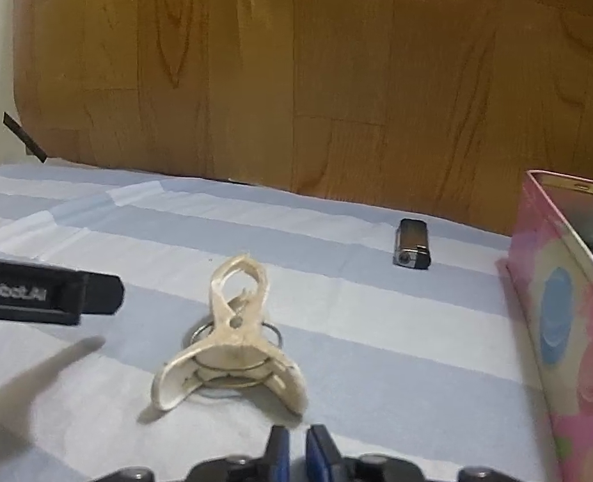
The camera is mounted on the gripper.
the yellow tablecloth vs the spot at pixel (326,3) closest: not visible
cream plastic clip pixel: (226,347)
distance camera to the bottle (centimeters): not found
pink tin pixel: (565,296)
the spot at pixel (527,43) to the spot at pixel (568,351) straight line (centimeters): 29.4
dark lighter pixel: (412,253)
